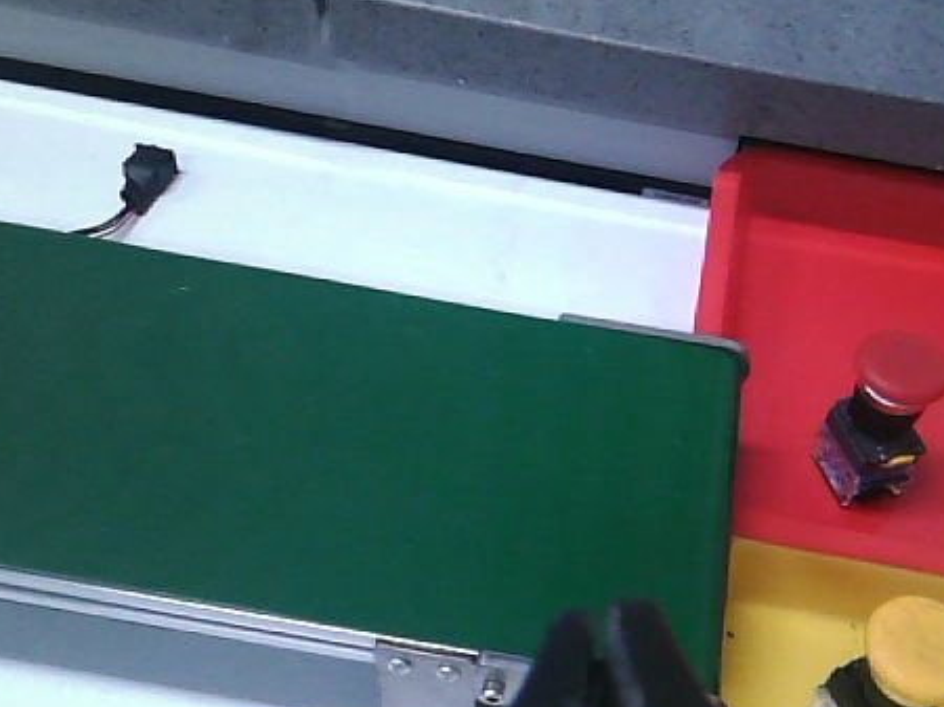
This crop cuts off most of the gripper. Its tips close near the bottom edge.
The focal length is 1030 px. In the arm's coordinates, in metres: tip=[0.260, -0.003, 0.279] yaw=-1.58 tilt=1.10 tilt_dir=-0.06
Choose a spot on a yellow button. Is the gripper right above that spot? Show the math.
Yellow button: at (924, 651)
Spot straight below the gripper: below the picture
Error right in the picture ≈ 0.118 m
Error up in the picture ≈ 0.110 m
Picture right, in the arm's axes = (cos(yaw), sin(yaw)) = (cos(-1.58), sin(-1.58)) = (-0.009, -1.000)
Picture up, in the arm's axes = (-sin(yaw), cos(yaw)) = (1.000, -0.009)
Move = error right × picture right + error up × picture up = 0.118 × (-0.009, -1.000) + 0.110 × (1.000, -0.009) = (0.109, -0.119) m
Goal = tip + move = (0.260, -0.003) + (0.109, -0.119) = (0.369, -0.122) m
Length of the move = √(0.109² + (-0.119)²) = 0.161 m
Lined up (within 0.02 m)? 0.161 ≥ 0.02, so no
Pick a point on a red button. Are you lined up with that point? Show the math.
Red button: at (900, 366)
Spot straight below the gripper: below the picture
Error right in the picture ≈ 0.134 m
Error up in the picture ≈ 0.232 m
Picture right, in the arm's axes = (cos(yaw), sin(yaw)) = (cos(-1.58), sin(-1.58)) = (-0.009, -1.000)
Picture up, in the arm's axes = (-sin(yaw), cos(yaw)) = (1.000, -0.009)
Move = error right × picture right + error up × picture up = 0.134 × (-0.009, -1.000) + 0.232 × (1.000, -0.009) = (0.231, -0.136) m
Goal = tip + move = (0.260, -0.003) + (0.231, -0.136) = (0.491, -0.139) m
Length of the move = √(0.231² + (-0.136)²) = 0.268 m
Lined up (within 0.02 m)? 0.268 ≥ 0.02, so no
